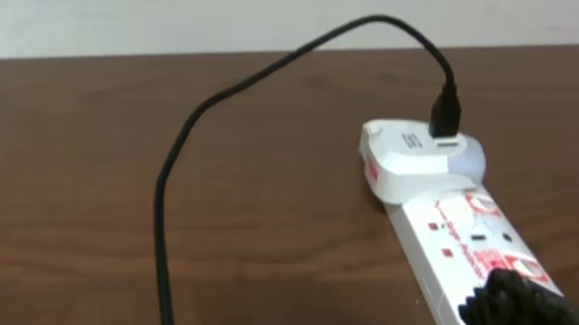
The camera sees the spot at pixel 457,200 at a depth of 352 millimeters.
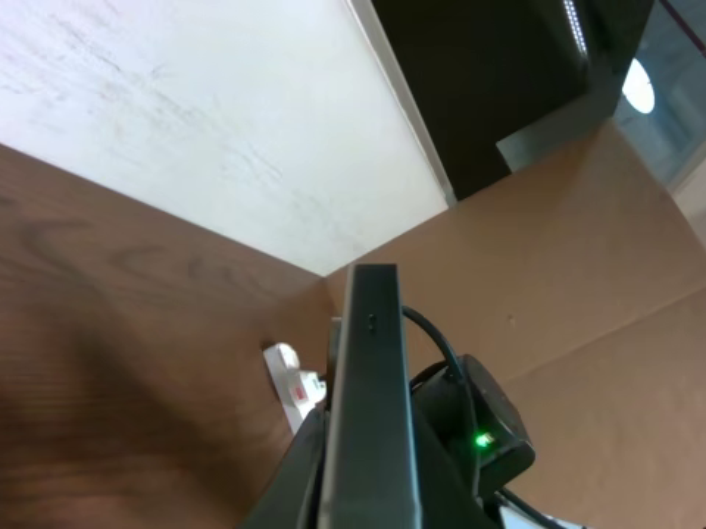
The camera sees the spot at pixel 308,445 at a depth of 76 millimeters.
